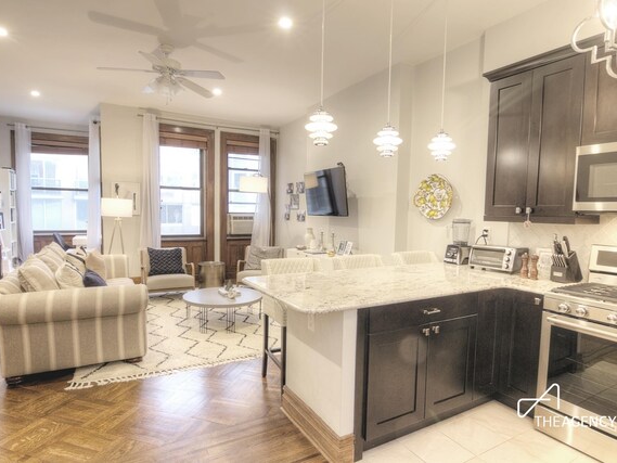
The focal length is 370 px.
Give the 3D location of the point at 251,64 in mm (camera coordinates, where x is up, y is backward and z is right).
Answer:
(2037, -4446, -702)

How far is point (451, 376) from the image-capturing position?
8.22 feet

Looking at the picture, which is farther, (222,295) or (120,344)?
(222,295)

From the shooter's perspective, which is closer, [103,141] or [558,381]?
[558,381]

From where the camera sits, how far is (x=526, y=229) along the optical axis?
10.7ft

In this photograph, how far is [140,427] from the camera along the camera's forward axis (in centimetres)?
245

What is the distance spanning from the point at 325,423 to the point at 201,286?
5.06 metres

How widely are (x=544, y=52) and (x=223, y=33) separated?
2880 mm

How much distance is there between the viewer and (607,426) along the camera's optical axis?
217cm

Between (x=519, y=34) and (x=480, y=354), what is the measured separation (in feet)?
9.05

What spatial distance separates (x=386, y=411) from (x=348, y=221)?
133 inches

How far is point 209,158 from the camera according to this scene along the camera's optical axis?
24.0ft

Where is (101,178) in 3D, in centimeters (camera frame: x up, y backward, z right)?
(93, -633, -361)

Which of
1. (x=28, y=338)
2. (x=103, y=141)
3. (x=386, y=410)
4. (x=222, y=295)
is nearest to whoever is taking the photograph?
(x=386, y=410)

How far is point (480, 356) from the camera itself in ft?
8.68

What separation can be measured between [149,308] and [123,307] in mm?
2232

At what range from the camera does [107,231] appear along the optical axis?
6.38 meters

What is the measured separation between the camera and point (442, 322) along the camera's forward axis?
240 cm

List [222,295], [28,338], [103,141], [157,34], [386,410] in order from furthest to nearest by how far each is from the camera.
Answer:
[103,141] → [222,295] → [157,34] → [28,338] → [386,410]

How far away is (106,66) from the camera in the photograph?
15.0 feet

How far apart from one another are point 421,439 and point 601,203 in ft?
6.51

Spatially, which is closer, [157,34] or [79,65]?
[157,34]

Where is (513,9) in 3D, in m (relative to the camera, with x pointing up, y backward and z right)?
(1.92, -3.18, 1.77)
